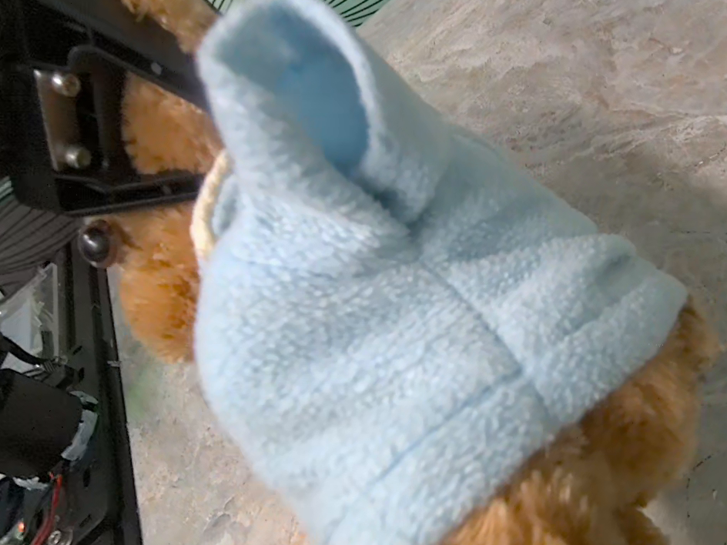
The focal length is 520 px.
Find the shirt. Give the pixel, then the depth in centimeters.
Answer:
[399,336], 8.7 centimeters

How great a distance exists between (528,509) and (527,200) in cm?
5.2

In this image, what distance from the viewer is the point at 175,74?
16.6cm

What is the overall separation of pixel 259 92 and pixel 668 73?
1.172 ft

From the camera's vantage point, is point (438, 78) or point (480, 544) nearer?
point (480, 544)

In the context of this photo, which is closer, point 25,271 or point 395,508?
point 395,508

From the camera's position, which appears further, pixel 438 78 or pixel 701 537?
pixel 438 78

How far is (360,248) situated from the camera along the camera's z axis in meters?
0.088

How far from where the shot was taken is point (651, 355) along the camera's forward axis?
0.081 metres

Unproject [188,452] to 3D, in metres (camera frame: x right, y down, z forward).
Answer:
(-0.115, 0.120, 0.415)

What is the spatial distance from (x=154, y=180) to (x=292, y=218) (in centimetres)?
11.0

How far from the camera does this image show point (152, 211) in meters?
0.198

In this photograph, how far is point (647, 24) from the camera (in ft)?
1.250

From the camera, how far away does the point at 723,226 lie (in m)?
0.254

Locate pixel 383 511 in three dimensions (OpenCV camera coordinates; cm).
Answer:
(0.4, 3.4, 8.1)

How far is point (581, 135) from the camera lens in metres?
0.358

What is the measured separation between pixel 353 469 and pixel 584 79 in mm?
392

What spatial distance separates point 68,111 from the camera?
7.09 inches
